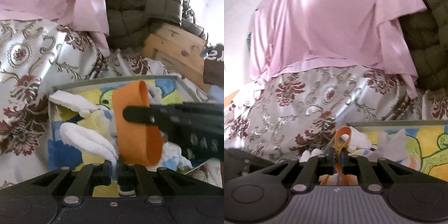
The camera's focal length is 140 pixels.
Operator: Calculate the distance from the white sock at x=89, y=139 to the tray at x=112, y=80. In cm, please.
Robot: 23.5 cm
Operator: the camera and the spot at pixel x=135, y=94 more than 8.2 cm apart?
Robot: yes
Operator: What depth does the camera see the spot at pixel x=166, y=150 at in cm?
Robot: 20.8 cm
